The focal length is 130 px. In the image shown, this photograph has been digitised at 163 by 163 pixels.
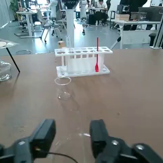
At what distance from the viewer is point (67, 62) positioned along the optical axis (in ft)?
1.68

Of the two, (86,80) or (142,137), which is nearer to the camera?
(142,137)

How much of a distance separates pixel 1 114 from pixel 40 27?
6128 mm

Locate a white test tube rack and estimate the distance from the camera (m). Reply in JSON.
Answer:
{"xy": [82, 61], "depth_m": 0.523}

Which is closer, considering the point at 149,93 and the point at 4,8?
the point at 149,93

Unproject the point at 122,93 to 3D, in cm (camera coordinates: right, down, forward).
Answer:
(13.6, 4.0, 43.7)

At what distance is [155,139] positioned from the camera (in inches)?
11.39

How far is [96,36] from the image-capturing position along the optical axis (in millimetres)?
4537

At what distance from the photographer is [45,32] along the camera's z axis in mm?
4840

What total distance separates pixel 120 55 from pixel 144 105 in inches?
16.89

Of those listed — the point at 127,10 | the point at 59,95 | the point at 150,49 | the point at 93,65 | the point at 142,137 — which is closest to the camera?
the point at 142,137

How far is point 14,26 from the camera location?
6.06 metres

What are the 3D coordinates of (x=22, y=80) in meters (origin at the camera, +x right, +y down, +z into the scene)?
(-0.224, -0.003, 0.498)

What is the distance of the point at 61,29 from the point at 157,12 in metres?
3.99

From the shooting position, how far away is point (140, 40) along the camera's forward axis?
2624 mm

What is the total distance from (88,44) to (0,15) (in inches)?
184.44

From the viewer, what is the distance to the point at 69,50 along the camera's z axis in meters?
0.51

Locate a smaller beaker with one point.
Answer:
[62, 87]

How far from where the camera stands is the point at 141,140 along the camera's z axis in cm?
28.7
